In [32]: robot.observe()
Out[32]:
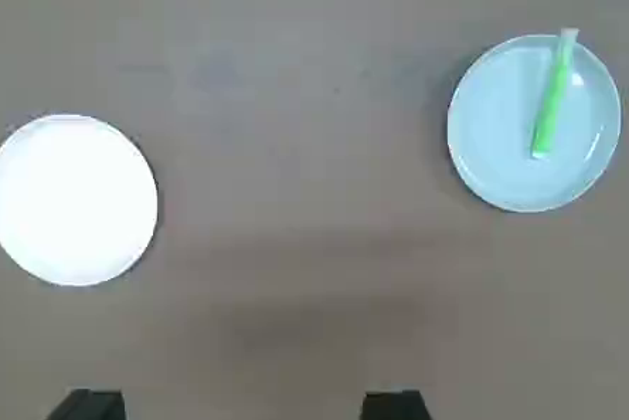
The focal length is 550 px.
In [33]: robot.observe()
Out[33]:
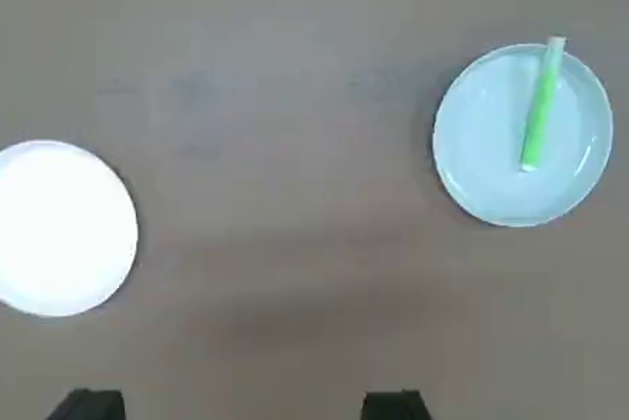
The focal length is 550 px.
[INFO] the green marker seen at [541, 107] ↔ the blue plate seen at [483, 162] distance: 3in.
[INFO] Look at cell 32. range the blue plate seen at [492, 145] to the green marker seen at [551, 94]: 3in.
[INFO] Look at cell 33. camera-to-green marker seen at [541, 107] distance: 22in.
